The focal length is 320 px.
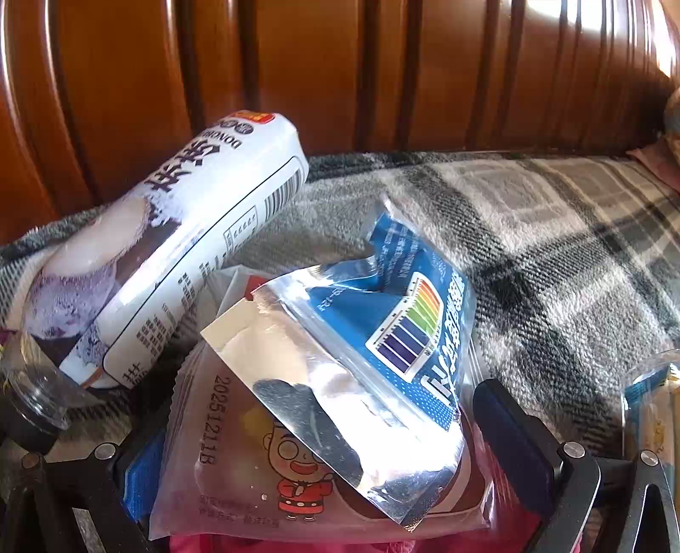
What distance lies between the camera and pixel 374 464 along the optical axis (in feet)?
0.188

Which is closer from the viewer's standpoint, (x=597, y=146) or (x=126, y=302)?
(x=126, y=302)

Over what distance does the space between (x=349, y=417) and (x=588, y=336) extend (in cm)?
14.8

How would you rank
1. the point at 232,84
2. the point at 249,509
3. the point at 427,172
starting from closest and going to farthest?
the point at 249,509
the point at 232,84
the point at 427,172

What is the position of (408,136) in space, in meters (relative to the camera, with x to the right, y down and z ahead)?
(0.051, -0.116, 0.222)

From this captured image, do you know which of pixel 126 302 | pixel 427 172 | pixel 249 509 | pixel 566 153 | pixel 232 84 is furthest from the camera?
pixel 566 153

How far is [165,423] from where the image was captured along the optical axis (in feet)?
0.213

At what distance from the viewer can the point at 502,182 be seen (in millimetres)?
205

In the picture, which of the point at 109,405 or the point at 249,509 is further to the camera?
the point at 109,405

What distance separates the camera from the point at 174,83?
0.139 meters

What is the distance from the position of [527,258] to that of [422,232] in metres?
0.065

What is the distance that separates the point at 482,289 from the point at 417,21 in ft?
0.611

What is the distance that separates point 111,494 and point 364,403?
57mm

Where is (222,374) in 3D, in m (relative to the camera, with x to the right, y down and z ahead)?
(-0.030, 0.022, 0.072)

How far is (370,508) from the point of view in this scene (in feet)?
0.187

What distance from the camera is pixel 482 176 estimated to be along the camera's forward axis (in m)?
0.207

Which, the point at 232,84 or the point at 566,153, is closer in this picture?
the point at 232,84

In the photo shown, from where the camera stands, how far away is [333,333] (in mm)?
67

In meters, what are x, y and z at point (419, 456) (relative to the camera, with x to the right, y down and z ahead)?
(0.017, 0.037, 0.060)

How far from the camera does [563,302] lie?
0.469 feet

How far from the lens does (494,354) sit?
0.410 feet

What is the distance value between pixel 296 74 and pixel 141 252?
14.0cm

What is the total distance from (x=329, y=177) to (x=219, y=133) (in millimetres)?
81
